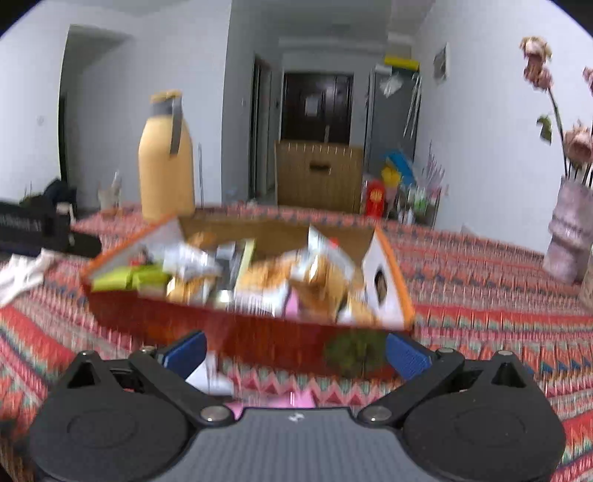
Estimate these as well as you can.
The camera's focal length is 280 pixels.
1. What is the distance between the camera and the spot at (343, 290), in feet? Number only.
0.8
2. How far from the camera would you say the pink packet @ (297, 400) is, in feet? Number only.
0.6
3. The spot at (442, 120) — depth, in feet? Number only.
5.6
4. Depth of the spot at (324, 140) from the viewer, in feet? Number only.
14.4
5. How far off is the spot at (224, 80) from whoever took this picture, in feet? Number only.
7.3
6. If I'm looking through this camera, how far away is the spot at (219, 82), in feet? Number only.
7.3
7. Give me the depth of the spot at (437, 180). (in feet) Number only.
6.1
